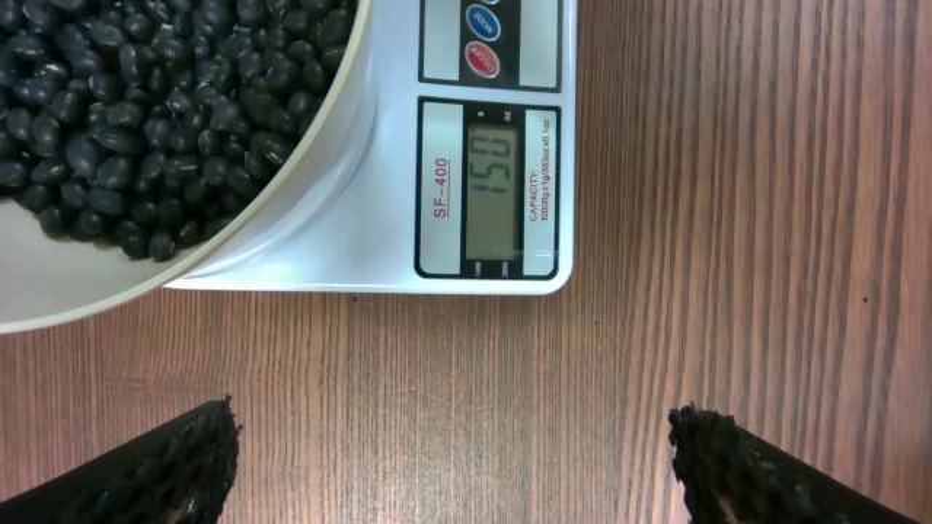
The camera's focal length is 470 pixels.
Query: pointing at the white bowl seen at 175,248: required horizontal and vertical move
Result: Lining up the fingers on the white bowl seen at 175,248 means moving them 3.5 inches left and 0.5 inches up.
Query: In this wrist-cam shot, is the white scale seen at 364,176 right of the fingers? Reply YES or NO.
Result: NO.
Query: What is the forward (approach-axis) distance from the jaw tips to the white bowl seen at 175,248?
Result: The fingertips would draw level with the white bowl seen at 175,248 after a forward move of 2.4 inches.
Query: Give the along-axis distance from the fingertip plane to the white scale seen at 364,176.
Result: For the fingertips to be even with the white scale seen at 364,176, the arm must advance 3.9 inches.
Query: Determine, in the wrist camera frame, whether the TCP must shift up or down to point straight at the white scale seen at 364,176.
Result: For the fingers to point right at the white scale seen at 364,176, the wrist-cam view says move up.
